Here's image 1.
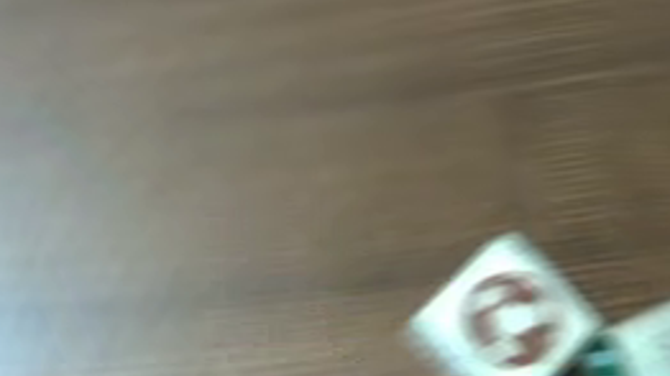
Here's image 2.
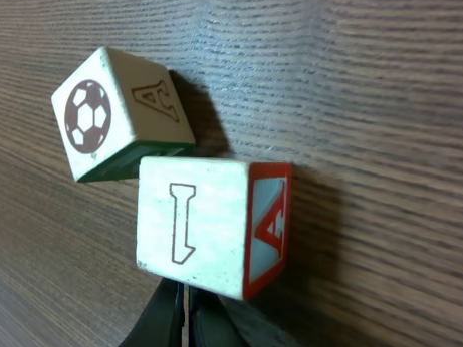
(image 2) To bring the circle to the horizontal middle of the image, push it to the right.
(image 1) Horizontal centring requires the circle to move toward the left.
